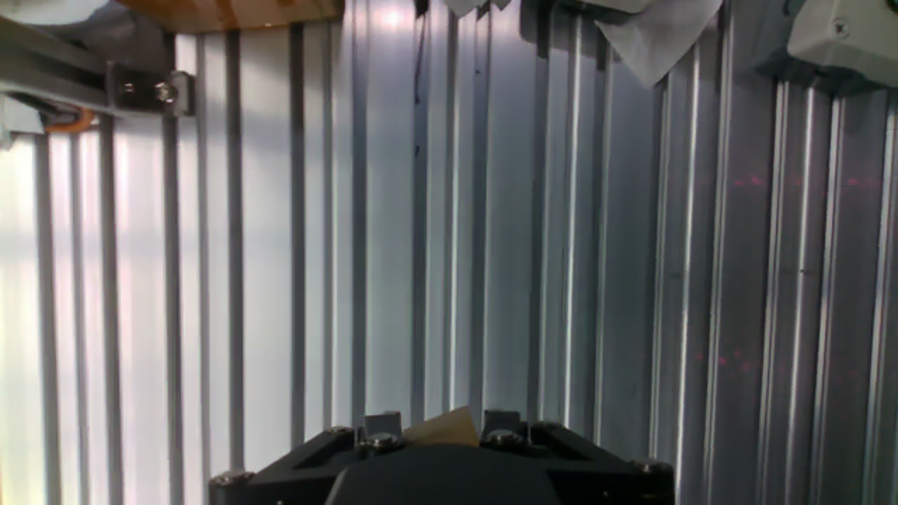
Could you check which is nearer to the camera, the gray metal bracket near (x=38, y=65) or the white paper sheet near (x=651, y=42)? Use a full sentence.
When the gray metal bracket near (x=38, y=65) and the white paper sheet near (x=651, y=42) are compared by distance to the camera, the closer is the gray metal bracket.
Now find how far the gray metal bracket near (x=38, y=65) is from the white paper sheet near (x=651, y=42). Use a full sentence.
The distance from the white paper sheet near (x=651, y=42) to the gray metal bracket near (x=38, y=65) is 34.9cm.
